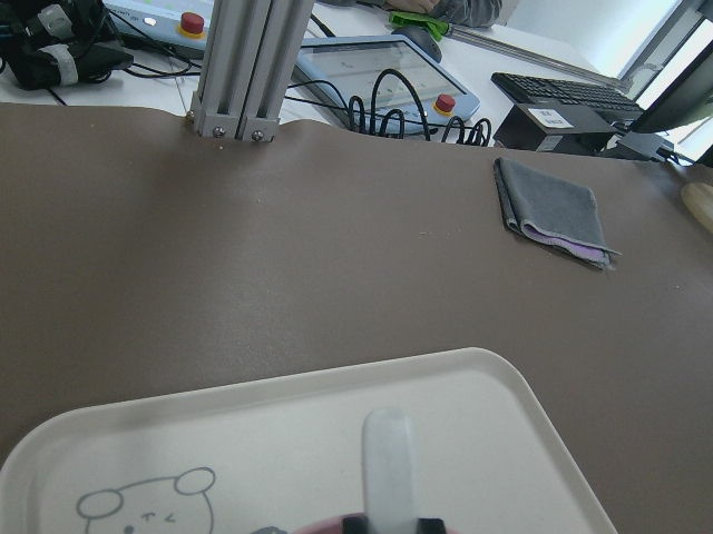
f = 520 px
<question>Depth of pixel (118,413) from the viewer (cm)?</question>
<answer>25.4 centimetres</answer>
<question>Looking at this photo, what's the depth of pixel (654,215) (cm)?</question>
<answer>67.2 centimetres</answer>
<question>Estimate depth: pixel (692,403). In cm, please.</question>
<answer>44.1 centimetres</answer>
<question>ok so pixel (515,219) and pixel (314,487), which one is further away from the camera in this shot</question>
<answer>pixel (515,219)</answer>
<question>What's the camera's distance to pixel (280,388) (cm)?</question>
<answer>29.6 centimetres</answer>
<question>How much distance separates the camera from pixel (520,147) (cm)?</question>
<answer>85.2 centimetres</answer>
